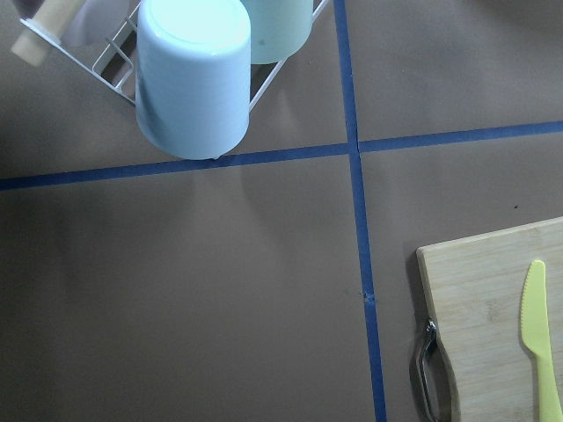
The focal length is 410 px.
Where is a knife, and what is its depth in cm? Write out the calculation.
Position in the image: (534, 327)
Endpoints: (524, 343), (549, 341)
Apparent span = √((549 - 524)² + (343 - 341)²) = 25 px
Real span ≈ 2.1 cm
Depth = focal length × real span / apparent span = 410 × 2.1 / 25 = 34.4 cm
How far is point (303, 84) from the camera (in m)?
0.363
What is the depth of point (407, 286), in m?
0.361
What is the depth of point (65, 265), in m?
0.362
